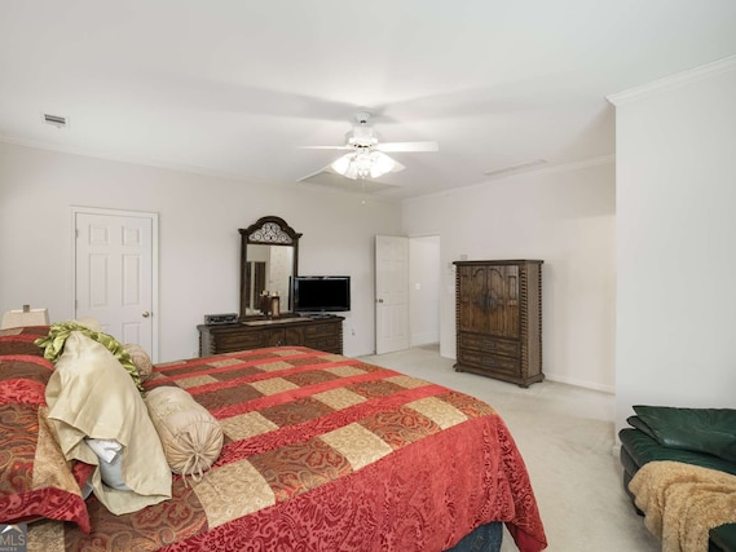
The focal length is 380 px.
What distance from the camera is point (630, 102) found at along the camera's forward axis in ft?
8.99

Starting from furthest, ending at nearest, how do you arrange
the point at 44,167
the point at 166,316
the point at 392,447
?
the point at 166,316 > the point at 44,167 > the point at 392,447

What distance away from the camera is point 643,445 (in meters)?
2.17

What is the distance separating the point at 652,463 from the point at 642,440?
11.8 inches

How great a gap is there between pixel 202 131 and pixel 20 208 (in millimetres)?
1952

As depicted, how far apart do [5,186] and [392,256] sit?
483 centimetres

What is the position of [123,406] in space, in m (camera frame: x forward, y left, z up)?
(1.09, 0.71, -0.38)

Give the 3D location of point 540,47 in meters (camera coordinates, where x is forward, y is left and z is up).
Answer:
(2.17, -0.97, 1.29)

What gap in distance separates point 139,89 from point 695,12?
128 inches

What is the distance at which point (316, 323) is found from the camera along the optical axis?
513 centimetres

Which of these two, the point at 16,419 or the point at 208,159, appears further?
the point at 208,159

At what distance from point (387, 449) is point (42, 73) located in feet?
9.96

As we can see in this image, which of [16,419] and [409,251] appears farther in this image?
[409,251]

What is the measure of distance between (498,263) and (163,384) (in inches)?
155

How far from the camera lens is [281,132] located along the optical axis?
339cm

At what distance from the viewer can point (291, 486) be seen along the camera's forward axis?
1163 millimetres

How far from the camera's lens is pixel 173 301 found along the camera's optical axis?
440cm

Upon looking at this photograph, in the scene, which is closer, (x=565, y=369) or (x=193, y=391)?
(x=193, y=391)

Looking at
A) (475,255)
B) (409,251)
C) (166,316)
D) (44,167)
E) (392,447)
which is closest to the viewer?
(392,447)

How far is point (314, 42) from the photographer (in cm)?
208

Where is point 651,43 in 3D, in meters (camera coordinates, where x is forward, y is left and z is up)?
(2.15, -1.57, 1.29)

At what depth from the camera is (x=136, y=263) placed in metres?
4.17

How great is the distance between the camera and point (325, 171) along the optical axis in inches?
182
